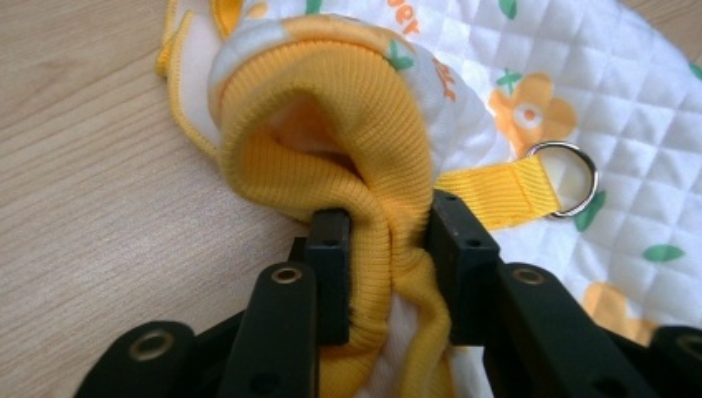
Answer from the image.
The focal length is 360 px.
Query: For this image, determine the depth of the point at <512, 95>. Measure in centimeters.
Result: about 11.7 cm
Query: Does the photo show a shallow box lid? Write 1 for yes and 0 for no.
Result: 0
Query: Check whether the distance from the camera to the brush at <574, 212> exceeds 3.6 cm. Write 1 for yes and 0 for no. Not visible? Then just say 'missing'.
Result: missing
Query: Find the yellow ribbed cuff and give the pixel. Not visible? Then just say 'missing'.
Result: <376, 208>
